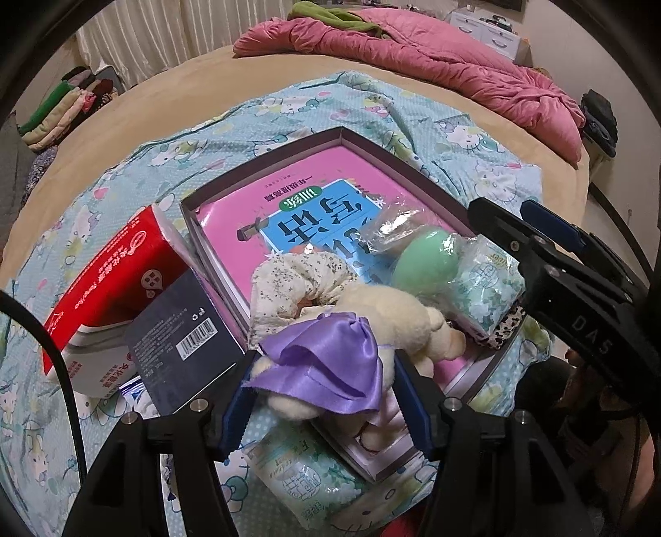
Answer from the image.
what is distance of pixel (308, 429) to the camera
Around 147 millimeters.
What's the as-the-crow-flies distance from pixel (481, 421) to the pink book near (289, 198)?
Close to 254 millimeters.
